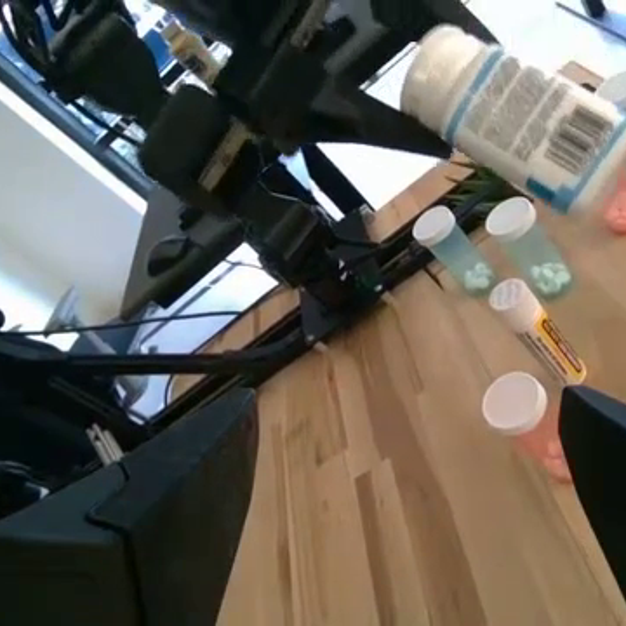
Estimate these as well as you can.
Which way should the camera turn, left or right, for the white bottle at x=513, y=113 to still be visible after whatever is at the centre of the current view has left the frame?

Right.

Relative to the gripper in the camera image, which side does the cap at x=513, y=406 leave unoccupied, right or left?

Left.

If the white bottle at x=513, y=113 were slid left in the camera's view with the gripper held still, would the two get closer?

Yes.

